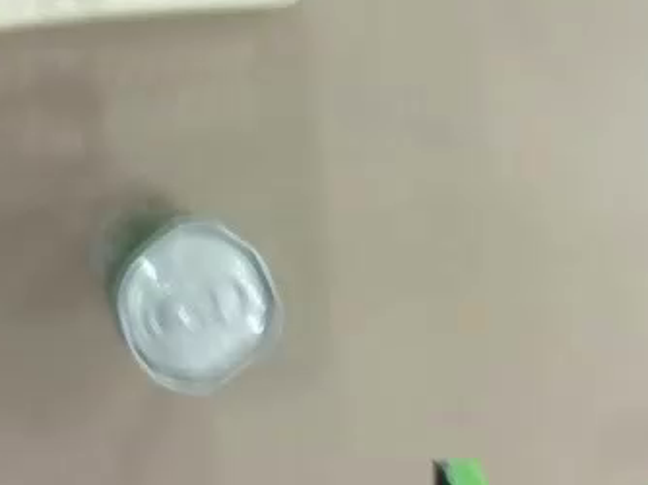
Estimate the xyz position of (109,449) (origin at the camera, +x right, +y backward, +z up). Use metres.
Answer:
(-0.111, -0.344, -0.108)

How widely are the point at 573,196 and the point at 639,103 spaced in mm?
90

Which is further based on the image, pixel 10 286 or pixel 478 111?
pixel 478 111

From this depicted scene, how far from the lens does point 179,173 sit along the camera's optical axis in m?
0.342

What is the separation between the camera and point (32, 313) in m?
0.323

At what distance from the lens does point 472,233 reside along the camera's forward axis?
0.408 m

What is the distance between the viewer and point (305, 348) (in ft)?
1.239

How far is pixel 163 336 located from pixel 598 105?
344 millimetres

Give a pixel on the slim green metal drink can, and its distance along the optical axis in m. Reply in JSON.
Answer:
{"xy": [196, 303], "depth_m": 0.212}

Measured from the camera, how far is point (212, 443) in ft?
1.196

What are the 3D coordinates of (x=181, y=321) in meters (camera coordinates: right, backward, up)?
(-0.043, -0.211, -0.024)

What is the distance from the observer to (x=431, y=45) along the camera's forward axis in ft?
1.263

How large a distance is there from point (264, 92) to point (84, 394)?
18.1 cm

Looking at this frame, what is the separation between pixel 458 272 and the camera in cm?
40.8

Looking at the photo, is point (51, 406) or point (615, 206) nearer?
point (51, 406)

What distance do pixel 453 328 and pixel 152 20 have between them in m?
0.241

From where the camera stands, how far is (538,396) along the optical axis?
0.442 metres
